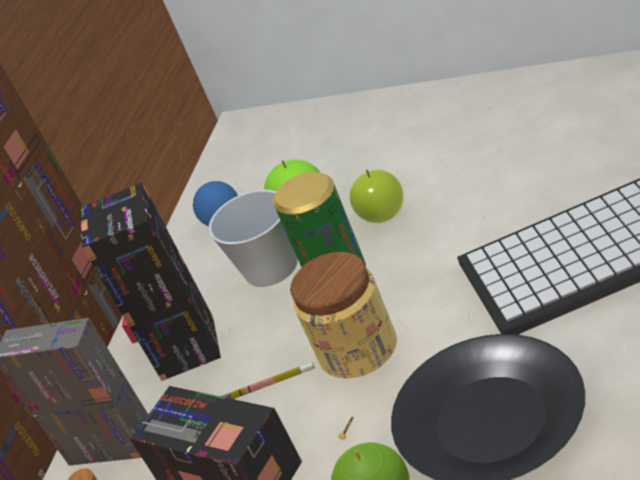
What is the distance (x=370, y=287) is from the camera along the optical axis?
1.088 meters

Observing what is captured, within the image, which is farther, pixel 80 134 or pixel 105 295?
pixel 80 134

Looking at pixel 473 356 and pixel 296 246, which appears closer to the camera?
pixel 473 356

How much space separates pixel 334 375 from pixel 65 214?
79.2 centimetres

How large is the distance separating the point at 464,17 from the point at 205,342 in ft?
1.749

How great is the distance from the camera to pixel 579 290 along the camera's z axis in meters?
1.097

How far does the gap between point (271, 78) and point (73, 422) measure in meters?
0.614

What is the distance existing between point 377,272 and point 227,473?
1.063 ft

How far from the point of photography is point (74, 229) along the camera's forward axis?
180.1cm

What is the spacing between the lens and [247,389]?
115.3 cm

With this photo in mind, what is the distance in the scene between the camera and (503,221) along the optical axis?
123.3 cm

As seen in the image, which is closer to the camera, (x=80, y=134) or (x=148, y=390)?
(x=148, y=390)

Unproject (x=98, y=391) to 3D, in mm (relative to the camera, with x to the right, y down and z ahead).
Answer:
(-207, 142, 1077)

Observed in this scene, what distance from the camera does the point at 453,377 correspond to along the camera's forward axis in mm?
1071

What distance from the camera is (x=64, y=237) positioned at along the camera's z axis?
1774mm

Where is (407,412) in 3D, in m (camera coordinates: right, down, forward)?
(0.080, 0.157, 1.047)

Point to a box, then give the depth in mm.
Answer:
(149, 281), 1138 mm

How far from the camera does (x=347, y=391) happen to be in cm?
111.5
